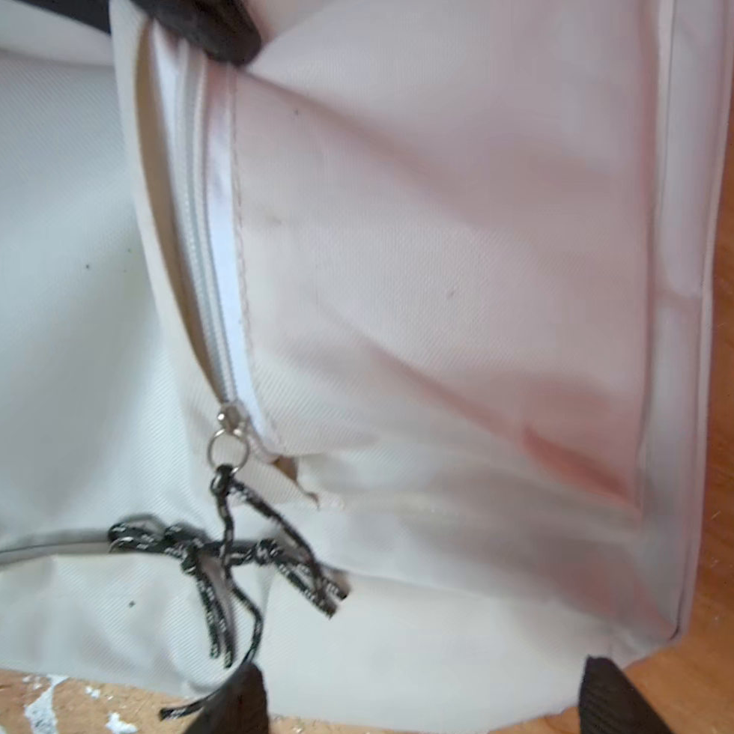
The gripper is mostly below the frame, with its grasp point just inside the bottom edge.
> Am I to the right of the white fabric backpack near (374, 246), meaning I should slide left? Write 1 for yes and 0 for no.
1
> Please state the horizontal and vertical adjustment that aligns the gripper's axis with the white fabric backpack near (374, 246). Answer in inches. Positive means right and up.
[-0.6, 2.5]
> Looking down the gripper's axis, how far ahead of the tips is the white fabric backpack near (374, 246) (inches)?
2.7
